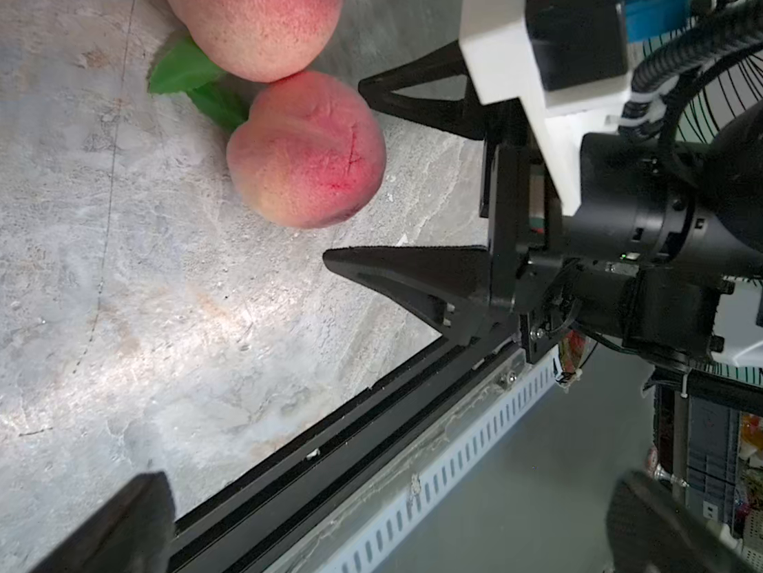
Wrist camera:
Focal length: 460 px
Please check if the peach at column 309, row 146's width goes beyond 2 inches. Yep
